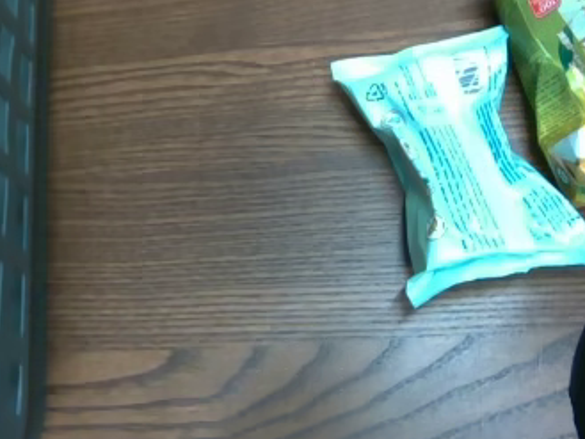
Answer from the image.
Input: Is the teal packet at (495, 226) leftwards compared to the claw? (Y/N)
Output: N
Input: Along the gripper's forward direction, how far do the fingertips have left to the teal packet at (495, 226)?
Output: The remaining forward travel before the fingers are even with the teal packet at (495, 226) is 12.8 cm.
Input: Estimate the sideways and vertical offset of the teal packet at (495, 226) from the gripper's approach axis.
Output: The in-plane displacement from the gripper axis to the teal packet at (495, 226) amounts to 9.8 cm right and 6.2 cm down.
